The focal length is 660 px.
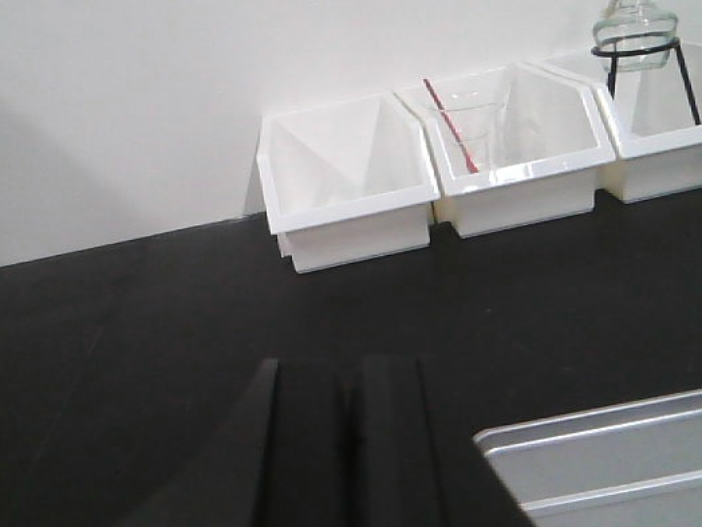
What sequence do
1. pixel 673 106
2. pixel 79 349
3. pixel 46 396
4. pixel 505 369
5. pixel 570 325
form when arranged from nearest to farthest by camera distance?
pixel 505 369, pixel 570 325, pixel 46 396, pixel 79 349, pixel 673 106

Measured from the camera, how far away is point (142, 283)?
674 mm

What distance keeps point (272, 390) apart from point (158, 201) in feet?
2.391

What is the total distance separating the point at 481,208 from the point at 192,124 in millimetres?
354

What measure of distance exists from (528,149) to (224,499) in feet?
2.362

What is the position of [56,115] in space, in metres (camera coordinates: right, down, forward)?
(-0.330, -0.166, 0.739)

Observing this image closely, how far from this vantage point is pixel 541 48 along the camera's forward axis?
76.0cm

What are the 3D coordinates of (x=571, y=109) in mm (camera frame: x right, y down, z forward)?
(210, -147, 627)

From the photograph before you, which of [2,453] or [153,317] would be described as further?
[153,317]

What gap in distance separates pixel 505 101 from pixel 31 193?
1.852 ft

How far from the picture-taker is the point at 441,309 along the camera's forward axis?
517 mm

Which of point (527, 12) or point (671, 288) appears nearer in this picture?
point (671, 288)

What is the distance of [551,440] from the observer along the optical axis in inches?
14.33

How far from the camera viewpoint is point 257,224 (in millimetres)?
769

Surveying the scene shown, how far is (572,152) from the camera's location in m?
0.635

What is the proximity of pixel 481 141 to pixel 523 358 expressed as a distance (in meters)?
0.333

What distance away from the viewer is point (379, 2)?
0.720 metres

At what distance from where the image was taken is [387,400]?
0.096 meters

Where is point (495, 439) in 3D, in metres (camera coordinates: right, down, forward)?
(0.079, 0.096, 0.367)

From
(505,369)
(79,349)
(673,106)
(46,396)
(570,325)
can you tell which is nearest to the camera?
(505,369)

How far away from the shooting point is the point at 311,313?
550 mm

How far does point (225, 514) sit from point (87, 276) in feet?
2.316
